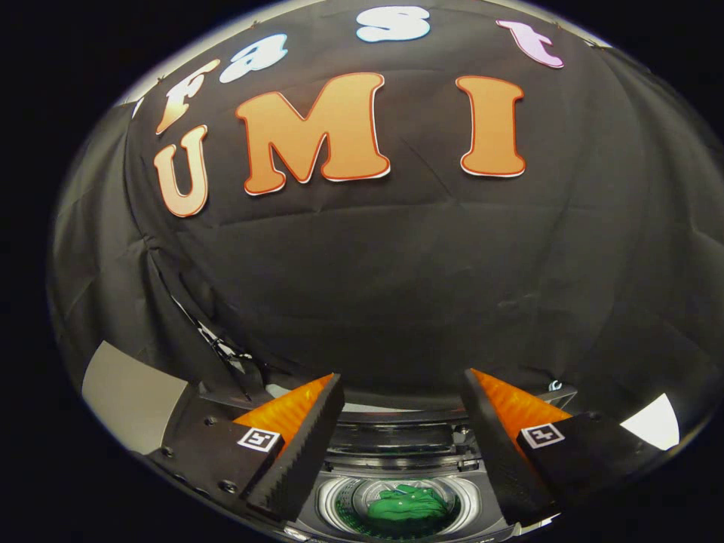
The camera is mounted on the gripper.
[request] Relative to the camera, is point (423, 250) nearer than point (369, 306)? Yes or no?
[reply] yes
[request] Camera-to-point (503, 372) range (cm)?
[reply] 80.6
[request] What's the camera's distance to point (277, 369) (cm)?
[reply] 109.4
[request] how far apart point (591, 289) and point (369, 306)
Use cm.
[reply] 74.8
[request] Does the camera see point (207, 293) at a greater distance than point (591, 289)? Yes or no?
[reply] yes
